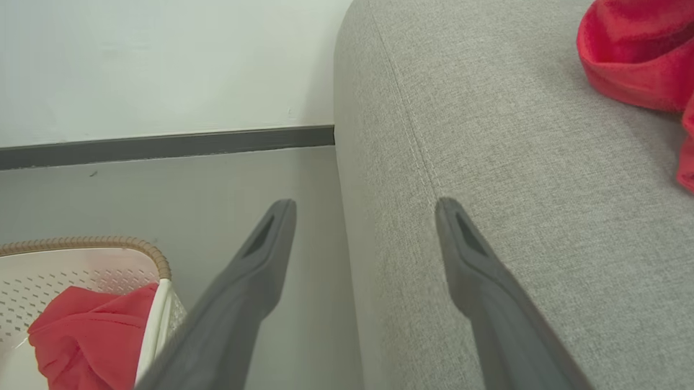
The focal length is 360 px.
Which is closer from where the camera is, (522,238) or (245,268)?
(245,268)

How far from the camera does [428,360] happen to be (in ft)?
0.510

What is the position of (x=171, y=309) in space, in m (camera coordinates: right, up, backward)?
(-0.167, -0.110, -0.351)

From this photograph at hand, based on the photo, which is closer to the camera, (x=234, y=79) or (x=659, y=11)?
(x=659, y=11)

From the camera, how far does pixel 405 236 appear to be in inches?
7.48

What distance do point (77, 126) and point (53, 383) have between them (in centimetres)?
46.0

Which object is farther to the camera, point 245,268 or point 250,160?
point 250,160

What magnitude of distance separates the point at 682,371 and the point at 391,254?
0.430 feet

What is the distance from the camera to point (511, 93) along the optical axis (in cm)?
20.0

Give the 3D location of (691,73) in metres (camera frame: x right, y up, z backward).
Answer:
(0.166, 0.059, -0.152)

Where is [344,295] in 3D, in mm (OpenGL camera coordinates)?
(-2, -141, -496)

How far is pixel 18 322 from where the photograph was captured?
0.449 m

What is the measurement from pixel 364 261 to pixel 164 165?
55.9 centimetres

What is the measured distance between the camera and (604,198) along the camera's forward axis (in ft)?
0.479

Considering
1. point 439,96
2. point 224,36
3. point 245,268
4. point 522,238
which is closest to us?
point 245,268

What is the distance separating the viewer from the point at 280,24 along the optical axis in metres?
0.516

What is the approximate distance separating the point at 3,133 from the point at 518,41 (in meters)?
0.811

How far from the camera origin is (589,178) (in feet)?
0.504

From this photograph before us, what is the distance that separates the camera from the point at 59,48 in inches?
20.90

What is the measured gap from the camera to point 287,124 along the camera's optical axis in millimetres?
650

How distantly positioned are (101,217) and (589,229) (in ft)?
2.231

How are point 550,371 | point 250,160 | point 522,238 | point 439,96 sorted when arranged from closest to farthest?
1. point 550,371
2. point 522,238
3. point 439,96
4. point 250,160

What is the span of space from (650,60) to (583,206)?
8.0 centimetres
